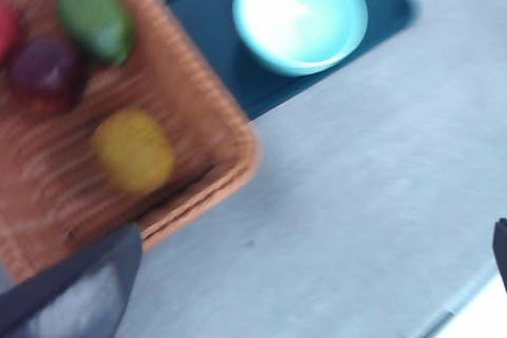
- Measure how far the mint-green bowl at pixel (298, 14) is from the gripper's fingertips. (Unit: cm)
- about 41.1 cm
